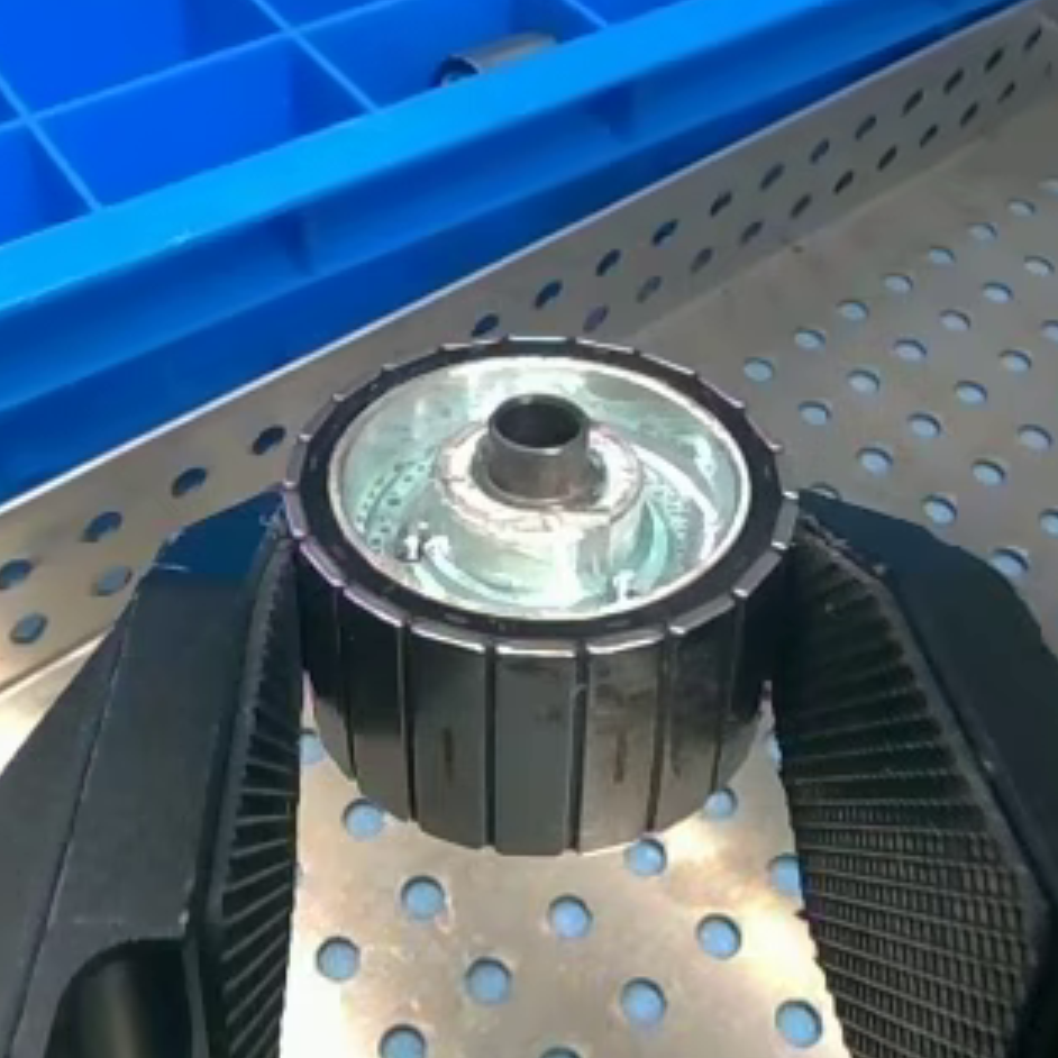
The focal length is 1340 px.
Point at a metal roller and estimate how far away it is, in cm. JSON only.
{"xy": [540, 527], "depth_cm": 8.8}
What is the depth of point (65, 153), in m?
0.255
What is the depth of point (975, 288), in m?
0.286
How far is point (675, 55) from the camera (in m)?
0.245
